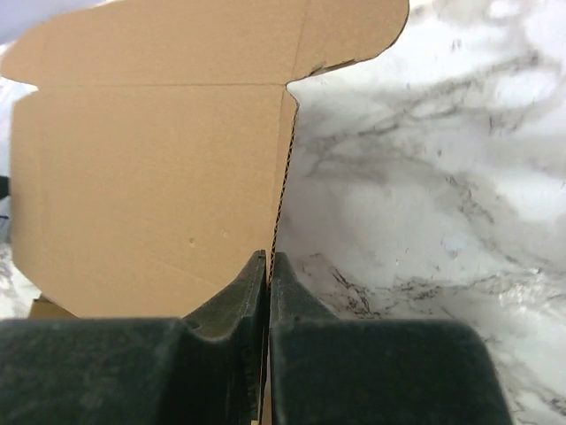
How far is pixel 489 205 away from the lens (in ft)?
0.721

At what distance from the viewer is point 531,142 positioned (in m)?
0.217

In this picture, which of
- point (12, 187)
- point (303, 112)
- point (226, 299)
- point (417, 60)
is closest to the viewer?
point (226, 299)

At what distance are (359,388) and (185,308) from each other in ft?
0.599

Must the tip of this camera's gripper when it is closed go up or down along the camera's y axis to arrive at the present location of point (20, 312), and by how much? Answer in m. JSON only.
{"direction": "down", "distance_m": 0.104}

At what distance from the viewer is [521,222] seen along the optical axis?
209 mm

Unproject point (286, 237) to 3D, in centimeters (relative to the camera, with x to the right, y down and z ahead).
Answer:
(0.0, 1.8, 28.2)

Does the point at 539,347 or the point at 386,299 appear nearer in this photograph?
the point at 539,347

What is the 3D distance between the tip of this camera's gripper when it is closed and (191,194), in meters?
0.071

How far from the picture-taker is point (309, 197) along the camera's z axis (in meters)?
0.281

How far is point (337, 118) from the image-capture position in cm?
28.6

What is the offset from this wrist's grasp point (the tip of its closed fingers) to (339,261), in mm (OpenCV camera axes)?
(45, 15, 108)

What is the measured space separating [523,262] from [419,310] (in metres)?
0.067

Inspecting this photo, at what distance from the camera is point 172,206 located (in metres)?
0.200

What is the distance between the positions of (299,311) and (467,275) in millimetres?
173

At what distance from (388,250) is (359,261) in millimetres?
22

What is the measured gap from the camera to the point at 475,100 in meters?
0.238

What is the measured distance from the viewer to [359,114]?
0.277m

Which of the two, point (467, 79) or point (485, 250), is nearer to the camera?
point (485, 250)

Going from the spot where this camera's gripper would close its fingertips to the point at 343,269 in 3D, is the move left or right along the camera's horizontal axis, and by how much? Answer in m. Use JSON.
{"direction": "right", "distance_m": 0.048}

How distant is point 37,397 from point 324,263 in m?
0.239

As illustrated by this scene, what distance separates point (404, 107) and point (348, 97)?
0.048m

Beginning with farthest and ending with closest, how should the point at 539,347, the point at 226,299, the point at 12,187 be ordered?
the point at 12,187
the point at 539,347
the point at 226,299

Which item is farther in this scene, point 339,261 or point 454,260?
point 339,261

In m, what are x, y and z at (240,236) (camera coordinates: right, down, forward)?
(-0.023, 0.011, 0.177)

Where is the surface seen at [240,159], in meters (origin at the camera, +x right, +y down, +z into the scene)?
(-0.023, -0.028, 0.175)

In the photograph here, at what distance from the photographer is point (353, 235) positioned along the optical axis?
25.6 centimetres
